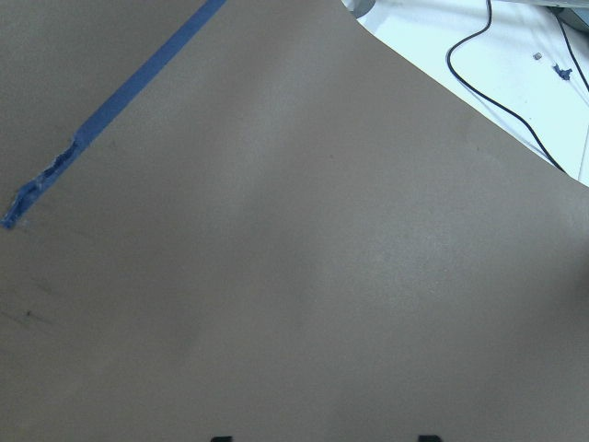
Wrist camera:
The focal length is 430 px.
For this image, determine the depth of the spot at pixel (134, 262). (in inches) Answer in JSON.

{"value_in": 8.6}

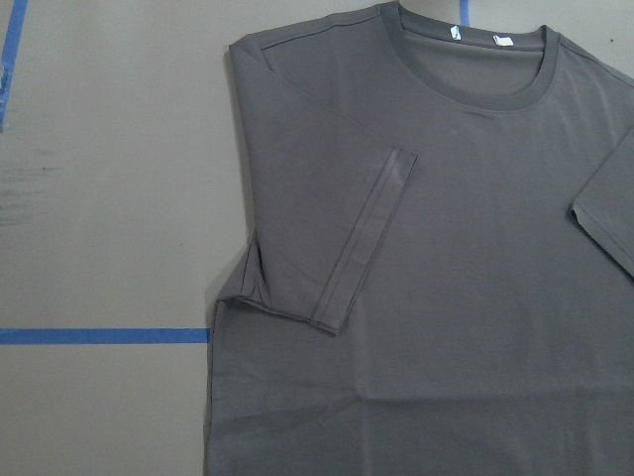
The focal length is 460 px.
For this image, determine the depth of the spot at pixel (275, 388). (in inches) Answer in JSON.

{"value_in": 12.6}

